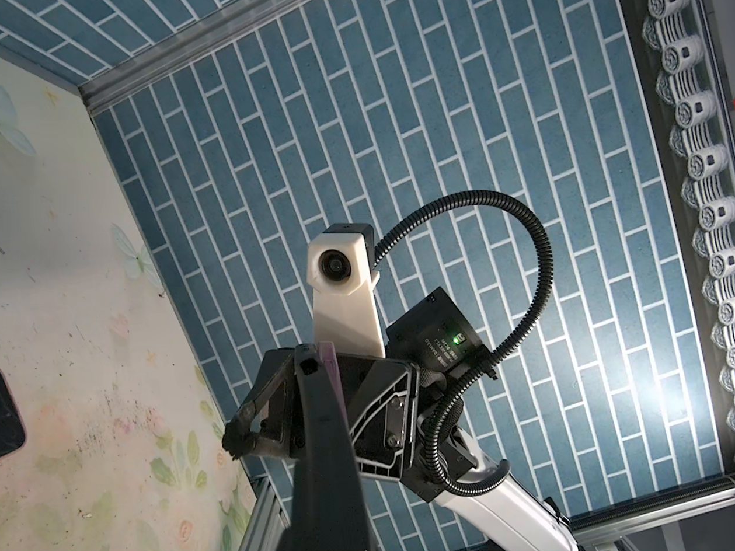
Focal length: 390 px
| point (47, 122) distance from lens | 19.4 in |
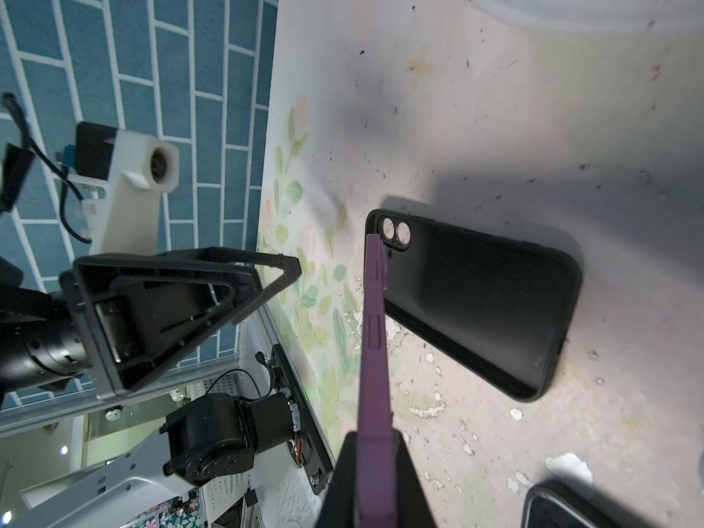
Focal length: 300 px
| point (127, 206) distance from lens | 7.1 in |
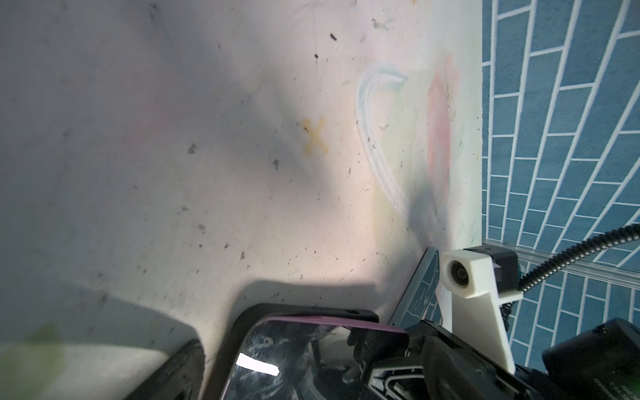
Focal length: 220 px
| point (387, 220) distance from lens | 8.1 in |
